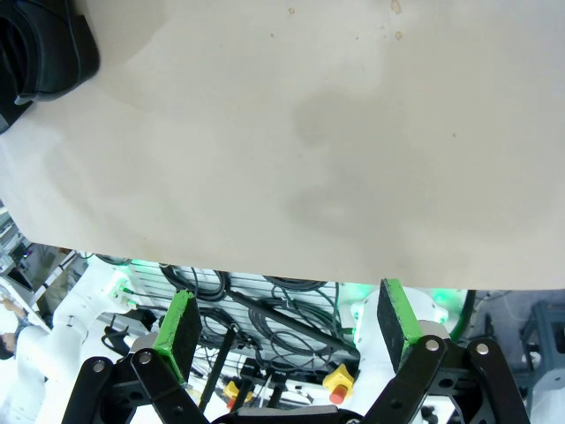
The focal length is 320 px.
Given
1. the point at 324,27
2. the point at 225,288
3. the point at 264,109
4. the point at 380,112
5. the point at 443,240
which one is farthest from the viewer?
the point at 225,288

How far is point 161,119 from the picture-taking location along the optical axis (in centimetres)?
30.9

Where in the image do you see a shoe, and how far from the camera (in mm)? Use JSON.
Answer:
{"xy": [40, 53], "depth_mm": 208}

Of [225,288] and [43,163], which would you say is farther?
[225,288]

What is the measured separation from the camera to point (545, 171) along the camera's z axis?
0.683 ft

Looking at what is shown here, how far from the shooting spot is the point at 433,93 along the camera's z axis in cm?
21.2

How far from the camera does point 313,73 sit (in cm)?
23.5

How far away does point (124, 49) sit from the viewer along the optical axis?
26.8cm

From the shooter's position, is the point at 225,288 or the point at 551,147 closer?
the point at 551,147

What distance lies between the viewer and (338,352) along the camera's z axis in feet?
2.423

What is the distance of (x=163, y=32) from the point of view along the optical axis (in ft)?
0.808

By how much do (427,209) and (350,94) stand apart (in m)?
0.125

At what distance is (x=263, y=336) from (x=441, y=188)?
66.1 centimetres

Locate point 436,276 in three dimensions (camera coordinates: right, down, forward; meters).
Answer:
(0.166, 0.062, 0.319)

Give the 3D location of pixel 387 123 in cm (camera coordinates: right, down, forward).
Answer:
(8.3, -7.8, 24.1)

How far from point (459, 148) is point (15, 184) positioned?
81.2 cm

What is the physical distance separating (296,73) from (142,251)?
382mm

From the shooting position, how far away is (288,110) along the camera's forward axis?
0.860ft
